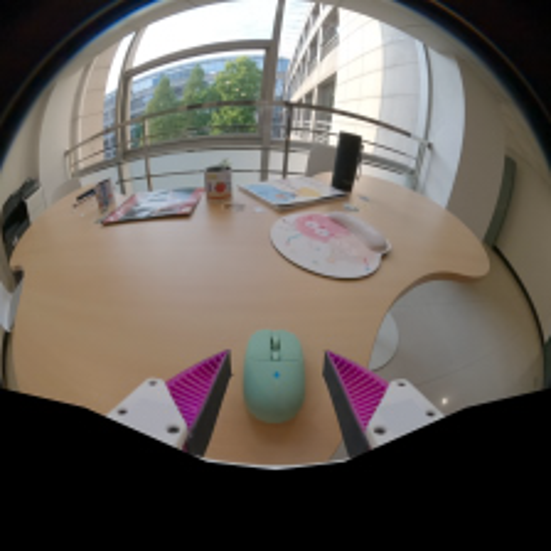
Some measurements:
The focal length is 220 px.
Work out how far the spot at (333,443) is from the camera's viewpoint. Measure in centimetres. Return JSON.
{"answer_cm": 14.8}
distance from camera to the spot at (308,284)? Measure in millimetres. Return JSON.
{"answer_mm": 313}
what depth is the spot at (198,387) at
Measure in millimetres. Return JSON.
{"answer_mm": 102}
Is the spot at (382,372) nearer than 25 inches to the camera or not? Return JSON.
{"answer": false}
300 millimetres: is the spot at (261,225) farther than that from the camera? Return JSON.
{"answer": true}
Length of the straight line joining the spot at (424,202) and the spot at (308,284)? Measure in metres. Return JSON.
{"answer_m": 0.864}
